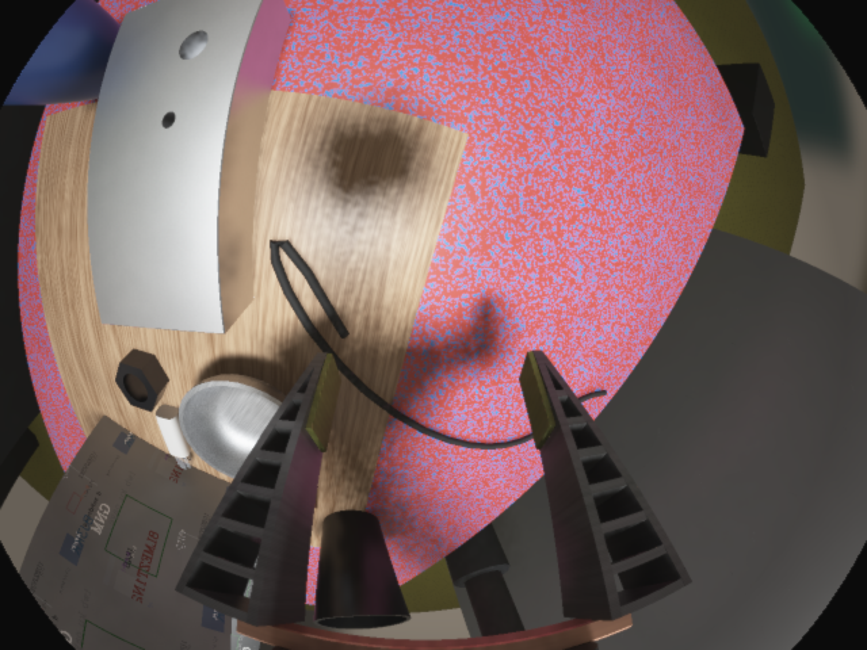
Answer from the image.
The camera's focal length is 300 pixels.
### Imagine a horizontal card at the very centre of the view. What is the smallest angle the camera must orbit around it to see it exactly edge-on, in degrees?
62

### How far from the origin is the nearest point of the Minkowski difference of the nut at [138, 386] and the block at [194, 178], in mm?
37

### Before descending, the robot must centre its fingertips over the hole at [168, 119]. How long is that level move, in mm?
136

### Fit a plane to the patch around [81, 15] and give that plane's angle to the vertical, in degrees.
2

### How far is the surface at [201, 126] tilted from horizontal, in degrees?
0

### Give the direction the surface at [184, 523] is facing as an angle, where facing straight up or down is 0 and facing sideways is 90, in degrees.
90

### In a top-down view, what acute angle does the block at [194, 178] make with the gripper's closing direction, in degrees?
80

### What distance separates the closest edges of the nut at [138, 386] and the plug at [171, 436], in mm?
6

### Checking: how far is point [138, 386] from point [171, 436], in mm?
39

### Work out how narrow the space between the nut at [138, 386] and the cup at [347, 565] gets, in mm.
161

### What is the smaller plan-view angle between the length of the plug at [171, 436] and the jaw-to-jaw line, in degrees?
76

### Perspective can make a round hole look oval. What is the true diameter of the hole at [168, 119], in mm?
6

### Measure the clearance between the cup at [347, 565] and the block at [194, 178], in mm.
183

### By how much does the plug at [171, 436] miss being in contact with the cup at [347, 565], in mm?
119

